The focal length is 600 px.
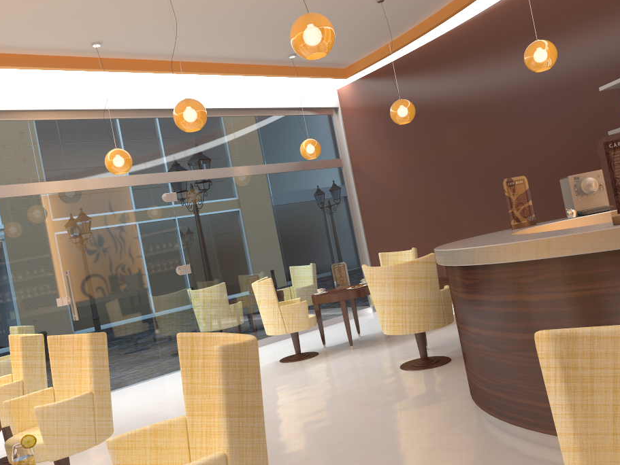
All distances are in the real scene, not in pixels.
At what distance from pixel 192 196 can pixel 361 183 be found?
301 cm

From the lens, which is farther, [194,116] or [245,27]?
[245,27]

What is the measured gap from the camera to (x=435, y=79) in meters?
8.52

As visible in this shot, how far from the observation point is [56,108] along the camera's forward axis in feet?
24.0

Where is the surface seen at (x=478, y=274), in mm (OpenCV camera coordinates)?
(949, 236, 3405)

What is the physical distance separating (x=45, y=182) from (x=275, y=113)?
367 cm

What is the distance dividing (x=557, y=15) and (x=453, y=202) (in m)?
2.83

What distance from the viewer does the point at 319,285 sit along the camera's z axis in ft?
31.2

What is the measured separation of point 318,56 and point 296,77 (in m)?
4.61

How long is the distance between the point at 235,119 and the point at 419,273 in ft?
15.5

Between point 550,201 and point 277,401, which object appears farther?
point 550,201

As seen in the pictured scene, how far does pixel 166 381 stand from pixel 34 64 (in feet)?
13.1

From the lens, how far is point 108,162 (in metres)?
6.69

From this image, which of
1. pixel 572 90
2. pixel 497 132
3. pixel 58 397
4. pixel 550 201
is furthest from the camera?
pixel 497 132

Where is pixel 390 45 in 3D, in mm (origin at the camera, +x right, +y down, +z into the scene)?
(1185, -2744, 8853)

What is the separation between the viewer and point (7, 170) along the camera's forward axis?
6976mm

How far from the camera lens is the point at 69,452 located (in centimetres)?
348

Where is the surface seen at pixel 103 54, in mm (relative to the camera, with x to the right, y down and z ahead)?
(-2459, -2123, 7191)

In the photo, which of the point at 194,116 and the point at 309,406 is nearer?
the point at 309,406

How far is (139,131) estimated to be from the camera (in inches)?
316

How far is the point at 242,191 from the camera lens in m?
8.88

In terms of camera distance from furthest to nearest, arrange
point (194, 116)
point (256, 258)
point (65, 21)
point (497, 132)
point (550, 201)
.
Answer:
1. point (256, 258)
2. point (497, 132)
3. point (550, 201)
4. point (65, 21)
5. point (194, 116)

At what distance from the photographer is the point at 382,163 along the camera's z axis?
9.61 m
